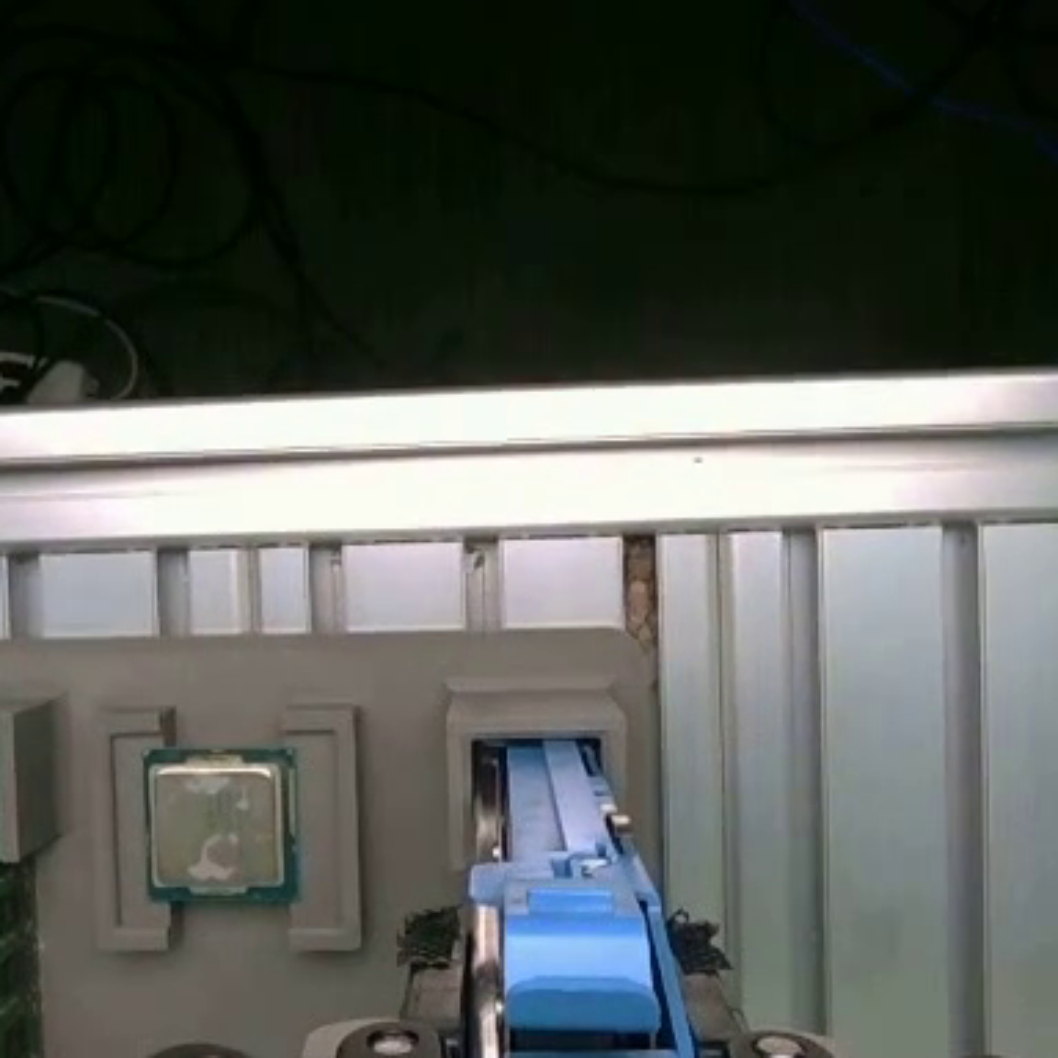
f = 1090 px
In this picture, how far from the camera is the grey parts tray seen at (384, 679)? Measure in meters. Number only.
0.270
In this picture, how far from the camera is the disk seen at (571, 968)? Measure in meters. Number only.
0.120
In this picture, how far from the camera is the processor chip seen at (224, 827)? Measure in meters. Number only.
0.261
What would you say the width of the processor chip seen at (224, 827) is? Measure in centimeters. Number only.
3.6
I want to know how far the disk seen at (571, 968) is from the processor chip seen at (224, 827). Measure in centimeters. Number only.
15.8
